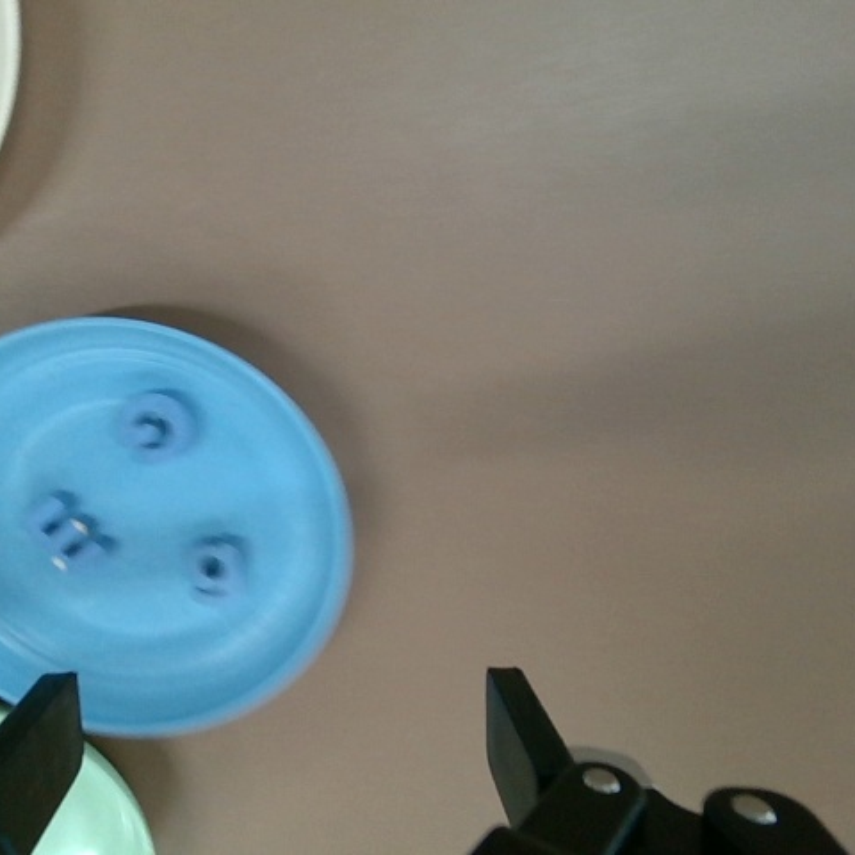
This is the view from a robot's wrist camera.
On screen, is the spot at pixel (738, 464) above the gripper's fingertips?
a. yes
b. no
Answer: a
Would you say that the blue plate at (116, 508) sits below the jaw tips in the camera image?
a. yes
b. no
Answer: b
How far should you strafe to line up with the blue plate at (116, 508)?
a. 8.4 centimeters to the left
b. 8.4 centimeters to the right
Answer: a
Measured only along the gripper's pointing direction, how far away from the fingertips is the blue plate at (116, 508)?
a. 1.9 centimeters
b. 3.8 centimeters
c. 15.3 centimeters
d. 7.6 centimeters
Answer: c
